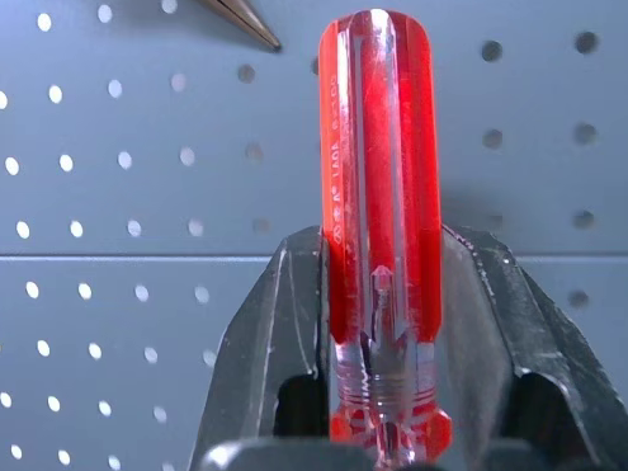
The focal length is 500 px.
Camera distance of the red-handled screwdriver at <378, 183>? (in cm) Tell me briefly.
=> Maybe 9.3 cm.
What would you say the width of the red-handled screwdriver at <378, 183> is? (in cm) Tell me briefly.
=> About 2.1 cm, judging by the image.
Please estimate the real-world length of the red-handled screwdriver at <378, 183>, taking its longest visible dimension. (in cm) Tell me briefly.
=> It comes to about 8.6 cm.
